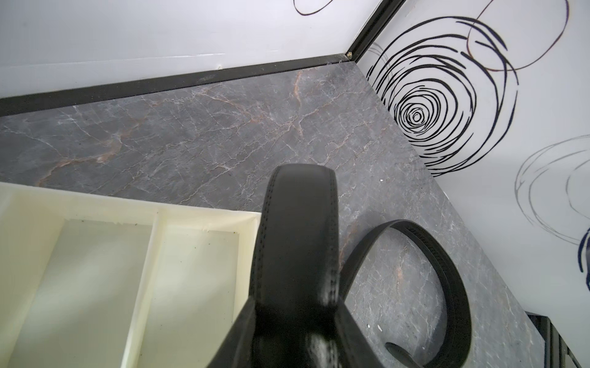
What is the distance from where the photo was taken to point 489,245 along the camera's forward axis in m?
0.475

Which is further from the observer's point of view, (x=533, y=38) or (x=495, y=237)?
(x=495, y=237)

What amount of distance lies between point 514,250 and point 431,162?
24.0 cm

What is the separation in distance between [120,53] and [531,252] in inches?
30.34

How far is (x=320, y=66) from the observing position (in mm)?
422

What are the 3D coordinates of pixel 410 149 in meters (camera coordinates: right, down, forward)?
(0.260, -0.075, 0.457)

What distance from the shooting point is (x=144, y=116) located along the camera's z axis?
23.0cm

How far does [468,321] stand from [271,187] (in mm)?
393

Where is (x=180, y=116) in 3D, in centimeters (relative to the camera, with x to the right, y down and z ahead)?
(-13.7, -7.9, 25.0)

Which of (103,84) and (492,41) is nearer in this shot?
(103,84)

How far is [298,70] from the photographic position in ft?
1.269

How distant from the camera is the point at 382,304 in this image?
282 mm

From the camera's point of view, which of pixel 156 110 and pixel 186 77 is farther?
pixel 186 77

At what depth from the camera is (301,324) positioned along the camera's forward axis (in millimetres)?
70

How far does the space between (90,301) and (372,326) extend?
0.291 m

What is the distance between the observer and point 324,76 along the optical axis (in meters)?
0.413

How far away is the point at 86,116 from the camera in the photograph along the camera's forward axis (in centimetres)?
20.6
